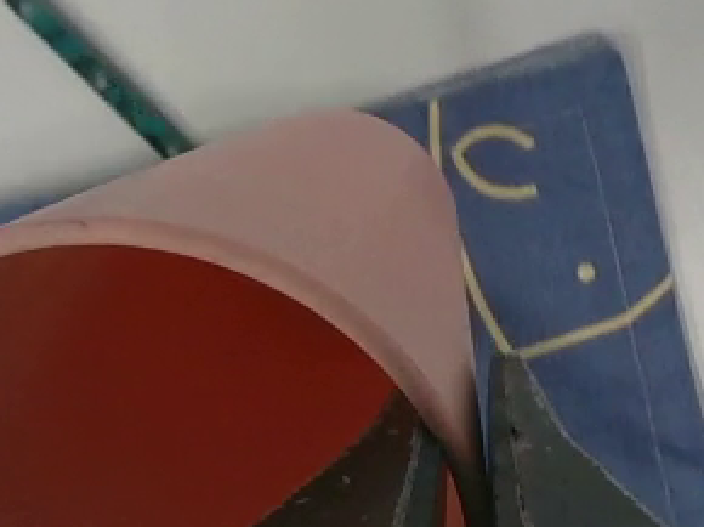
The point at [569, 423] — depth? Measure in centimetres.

37.9 centimetres from the camera.

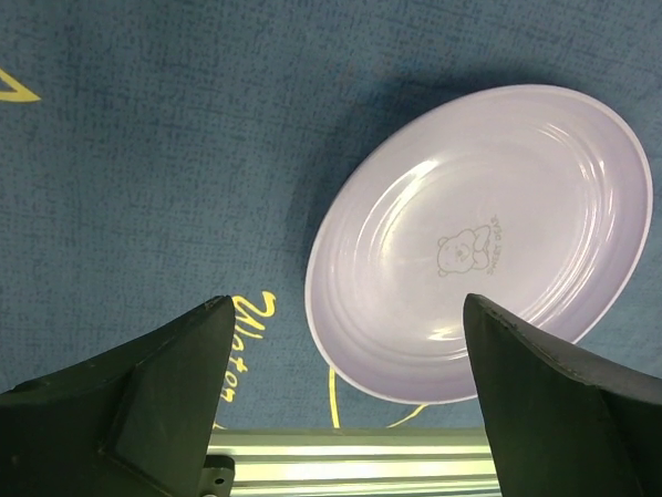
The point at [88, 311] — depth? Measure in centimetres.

22.3 centimetres from the camera.

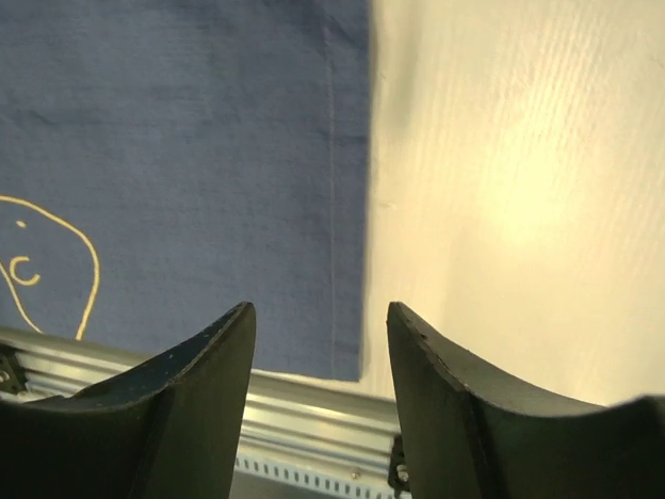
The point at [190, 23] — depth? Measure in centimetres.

22.6 centimetres from the camera.

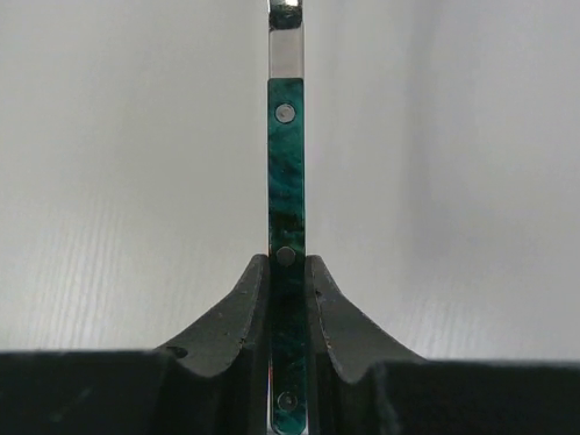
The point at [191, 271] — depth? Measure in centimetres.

25.7 centimetres from the camera.

